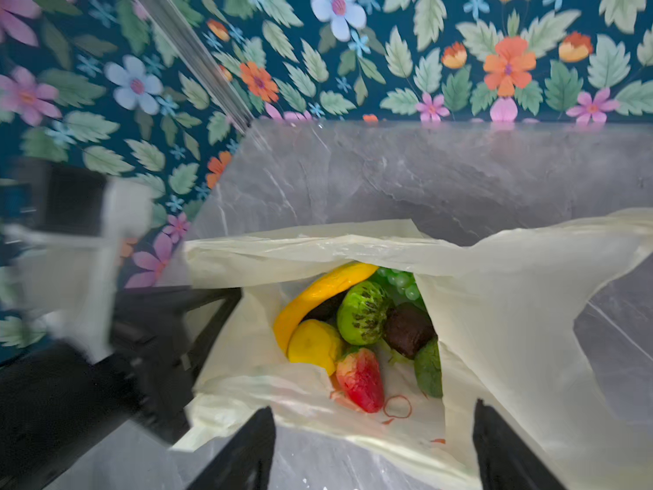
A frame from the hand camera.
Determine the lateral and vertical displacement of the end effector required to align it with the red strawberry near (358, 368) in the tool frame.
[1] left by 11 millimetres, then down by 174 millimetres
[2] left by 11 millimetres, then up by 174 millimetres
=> 1
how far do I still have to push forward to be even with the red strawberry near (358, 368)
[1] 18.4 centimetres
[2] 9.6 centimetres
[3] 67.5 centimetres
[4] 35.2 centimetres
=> 1
